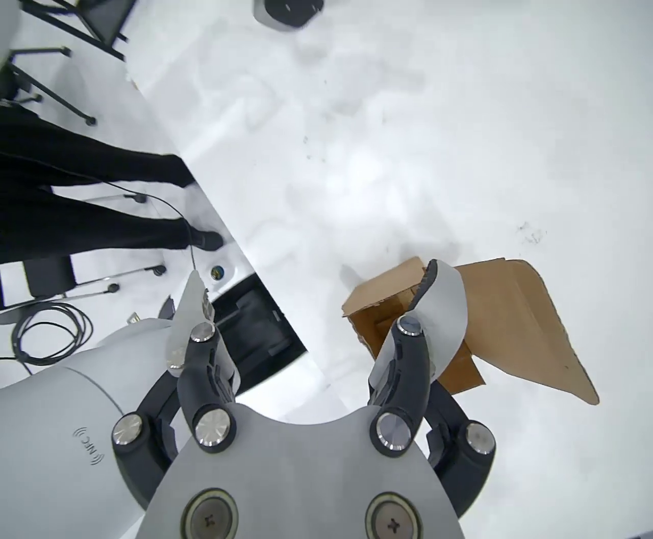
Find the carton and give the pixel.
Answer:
(379, 300)

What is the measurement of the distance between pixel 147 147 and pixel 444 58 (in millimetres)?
1489

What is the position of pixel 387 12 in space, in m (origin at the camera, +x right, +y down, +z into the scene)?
(0.082, -0.268, 0.239)

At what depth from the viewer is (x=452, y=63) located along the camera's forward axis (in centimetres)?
22.8

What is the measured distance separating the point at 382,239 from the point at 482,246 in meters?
0.104

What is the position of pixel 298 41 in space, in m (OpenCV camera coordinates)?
(-0.016, -0.264, 0.277)

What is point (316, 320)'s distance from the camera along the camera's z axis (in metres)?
0.325

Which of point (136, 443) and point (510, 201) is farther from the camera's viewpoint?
point (510, 201)

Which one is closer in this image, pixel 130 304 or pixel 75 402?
pixel 75 402

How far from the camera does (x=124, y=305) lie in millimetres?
1425

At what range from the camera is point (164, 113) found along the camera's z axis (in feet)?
1.194

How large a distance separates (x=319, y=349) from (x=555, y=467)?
31.1 cm

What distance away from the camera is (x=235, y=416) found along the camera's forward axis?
2.41 inches

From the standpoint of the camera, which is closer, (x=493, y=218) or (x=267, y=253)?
(x=493, y=218)

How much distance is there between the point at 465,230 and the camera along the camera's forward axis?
24.7cm

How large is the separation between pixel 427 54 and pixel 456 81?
0.042 m

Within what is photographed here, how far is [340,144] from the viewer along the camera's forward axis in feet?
0.919

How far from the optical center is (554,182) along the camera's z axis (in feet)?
0.697
